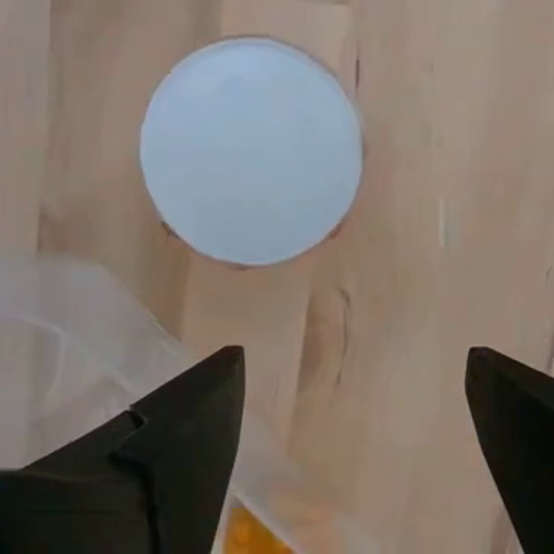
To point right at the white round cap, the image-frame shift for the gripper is up.
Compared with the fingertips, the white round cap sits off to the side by 2.3 cm to the left.
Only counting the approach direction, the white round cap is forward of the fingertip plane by 0.7 cm.
